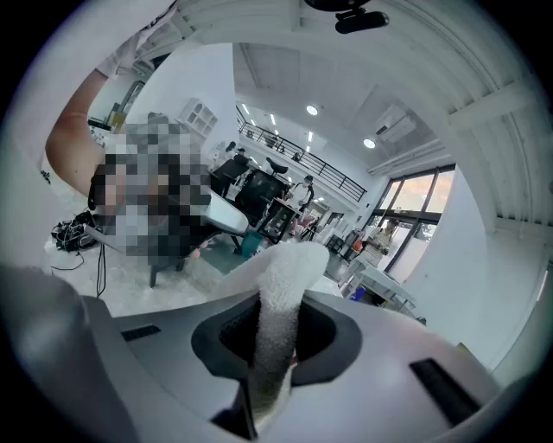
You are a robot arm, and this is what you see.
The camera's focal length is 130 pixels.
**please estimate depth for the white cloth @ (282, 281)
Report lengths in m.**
0.09 m

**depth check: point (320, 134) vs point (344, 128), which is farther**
point (320, 134)

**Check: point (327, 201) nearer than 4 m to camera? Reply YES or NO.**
NO

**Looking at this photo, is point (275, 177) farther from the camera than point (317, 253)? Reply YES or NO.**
YES

